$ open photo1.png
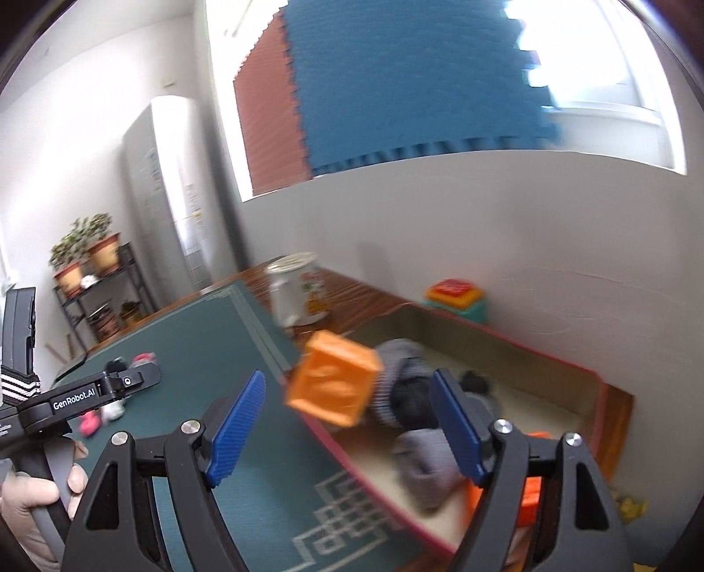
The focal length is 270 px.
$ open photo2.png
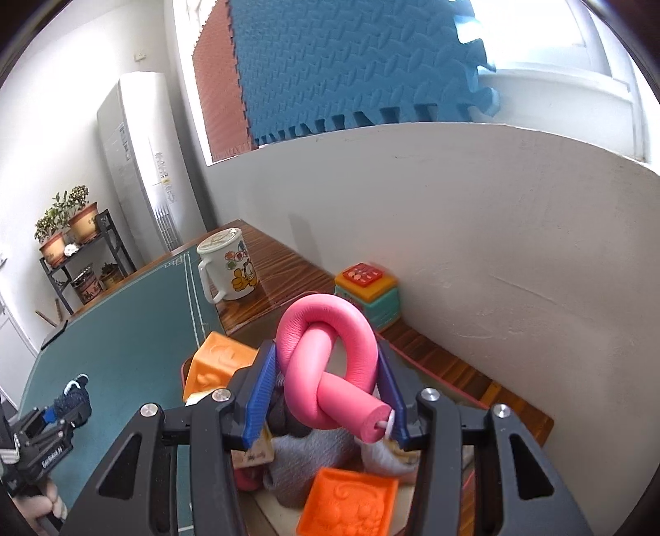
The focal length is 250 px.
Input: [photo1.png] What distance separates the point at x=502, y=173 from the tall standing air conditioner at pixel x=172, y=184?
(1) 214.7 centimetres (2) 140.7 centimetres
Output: 2
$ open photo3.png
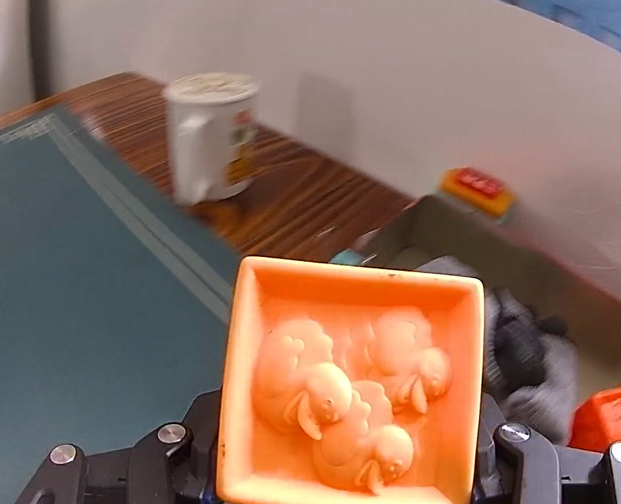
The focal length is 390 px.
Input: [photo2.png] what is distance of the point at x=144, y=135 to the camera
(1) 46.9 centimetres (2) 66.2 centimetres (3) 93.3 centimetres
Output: 3
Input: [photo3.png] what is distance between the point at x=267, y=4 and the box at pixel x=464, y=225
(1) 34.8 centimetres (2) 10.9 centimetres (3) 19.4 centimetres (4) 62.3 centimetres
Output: 1
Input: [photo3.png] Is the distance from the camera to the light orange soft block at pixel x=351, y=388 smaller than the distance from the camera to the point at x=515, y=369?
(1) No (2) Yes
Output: 2
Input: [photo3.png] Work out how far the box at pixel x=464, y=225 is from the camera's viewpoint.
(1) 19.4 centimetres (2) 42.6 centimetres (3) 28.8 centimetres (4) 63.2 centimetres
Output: 3
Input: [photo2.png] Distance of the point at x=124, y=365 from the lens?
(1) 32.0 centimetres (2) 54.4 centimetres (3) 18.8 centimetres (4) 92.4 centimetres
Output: 1
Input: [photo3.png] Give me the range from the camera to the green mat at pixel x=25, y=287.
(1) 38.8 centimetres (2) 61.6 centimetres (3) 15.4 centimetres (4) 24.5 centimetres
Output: 4
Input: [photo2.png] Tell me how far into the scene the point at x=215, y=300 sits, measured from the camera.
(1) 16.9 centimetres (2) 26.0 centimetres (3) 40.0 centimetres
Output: 3
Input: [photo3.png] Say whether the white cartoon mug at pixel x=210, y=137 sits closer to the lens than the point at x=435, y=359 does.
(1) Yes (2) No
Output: 2
